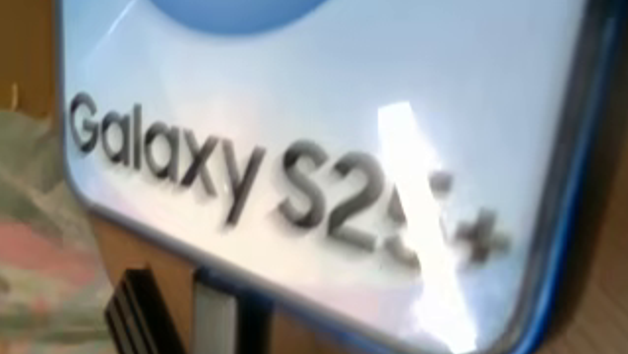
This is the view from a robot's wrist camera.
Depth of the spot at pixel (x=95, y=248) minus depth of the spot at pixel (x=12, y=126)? 19.6 cm
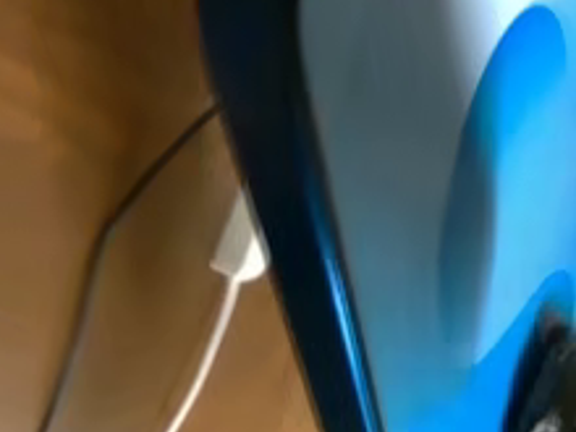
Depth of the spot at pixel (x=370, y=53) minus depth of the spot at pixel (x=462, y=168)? -2.2 cm
